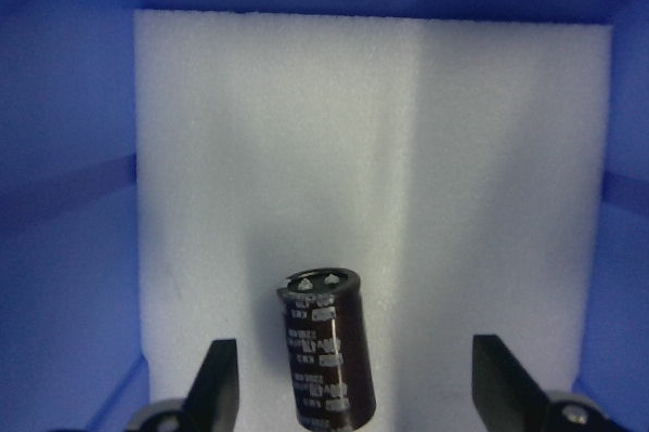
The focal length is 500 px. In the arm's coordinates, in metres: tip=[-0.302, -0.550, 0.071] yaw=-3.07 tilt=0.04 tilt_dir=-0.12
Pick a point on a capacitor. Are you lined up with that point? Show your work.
Capacitor: at (321, 299)
Spot straight below the gripper: (350, 323)
Error right in the image ≈ -0.011 m
Error up in the image ≈ 0.011 m
Image right, in the arm's axes = (cos(yaw), sin(yaw)) = (cos(-3.07), sin(-3.07)) = (-0.997, -0.072)
Image up, in the arm's axes = (-sin(yaw), cos(yaw)) = (0.072, -0.997)
Move = error right × image right + error up × image up = -0.011 × (-0.997, -0.072) + 0.011 × (0.072, -0.997) = (0.012, -0.010) m
Target = tip + move = (-0.302, -0.550) + (0.012, -0.010) = (-0.290, -0.560) m
Distance to move = √(0.012² + (-0.010)²) = 0.016 m
Lined up (within 0.02 m)? 0.016 < 0.02, so yes
